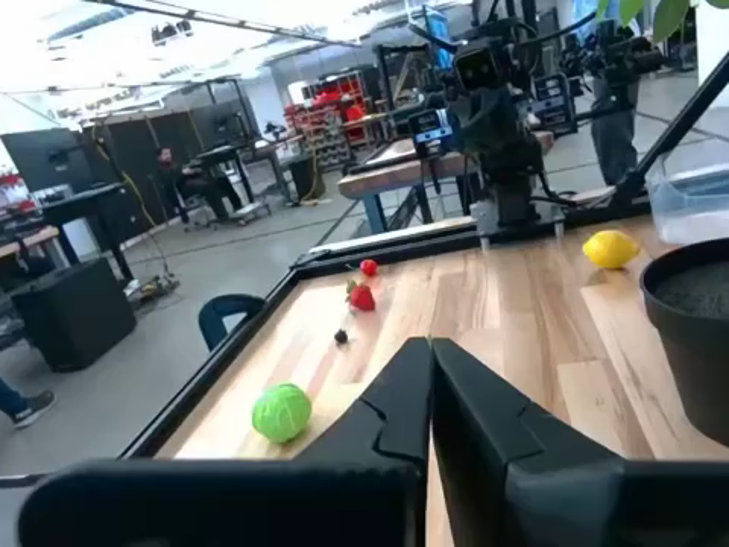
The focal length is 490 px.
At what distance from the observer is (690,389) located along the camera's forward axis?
28.1cm

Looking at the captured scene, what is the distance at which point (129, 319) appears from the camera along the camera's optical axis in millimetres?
3606

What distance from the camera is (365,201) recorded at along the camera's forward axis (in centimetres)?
185.6

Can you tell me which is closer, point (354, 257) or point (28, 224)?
point (354, 257)

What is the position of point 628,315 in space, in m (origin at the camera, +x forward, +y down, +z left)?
(0.438, 0.038, -0.243)

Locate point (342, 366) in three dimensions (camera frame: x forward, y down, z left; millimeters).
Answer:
(503, 95, 22)

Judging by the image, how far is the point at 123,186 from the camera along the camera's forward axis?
4052 millimetres

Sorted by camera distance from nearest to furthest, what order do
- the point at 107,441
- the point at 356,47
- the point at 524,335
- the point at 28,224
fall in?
the point at 524,335 < the point at 107,441 < the point at 28,224 < the point at 356,47

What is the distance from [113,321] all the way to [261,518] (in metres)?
3.838

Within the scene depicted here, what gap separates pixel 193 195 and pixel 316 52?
72.14 inches

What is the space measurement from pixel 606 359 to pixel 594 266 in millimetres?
192

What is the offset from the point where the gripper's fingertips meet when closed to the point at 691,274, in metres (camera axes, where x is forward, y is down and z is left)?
(0.200, -0.020, -0.199)

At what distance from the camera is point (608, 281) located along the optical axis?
508 mm

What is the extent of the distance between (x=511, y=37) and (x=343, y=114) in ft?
14.618

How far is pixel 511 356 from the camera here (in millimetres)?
430

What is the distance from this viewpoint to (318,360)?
0.530m

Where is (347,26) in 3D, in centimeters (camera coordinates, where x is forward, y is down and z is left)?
(458.5, -229.0, 15.5)

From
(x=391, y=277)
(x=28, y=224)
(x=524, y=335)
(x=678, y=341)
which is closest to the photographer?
(x=678, y=341)

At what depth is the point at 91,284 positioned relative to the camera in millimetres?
3363

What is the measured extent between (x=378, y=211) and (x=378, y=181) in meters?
0.133

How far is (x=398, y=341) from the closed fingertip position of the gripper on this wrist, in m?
0.413

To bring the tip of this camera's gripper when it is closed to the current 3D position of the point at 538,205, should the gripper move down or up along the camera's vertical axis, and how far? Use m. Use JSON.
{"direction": "up", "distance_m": 0.123}

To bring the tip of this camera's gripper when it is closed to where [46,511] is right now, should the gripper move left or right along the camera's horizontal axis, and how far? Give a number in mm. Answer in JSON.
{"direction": "left", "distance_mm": 39}

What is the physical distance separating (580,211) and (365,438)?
698mm

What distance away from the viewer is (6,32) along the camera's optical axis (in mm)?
4317

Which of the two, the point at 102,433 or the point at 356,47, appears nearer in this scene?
the point at 102,433

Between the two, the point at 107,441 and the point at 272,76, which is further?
the point at 272,76
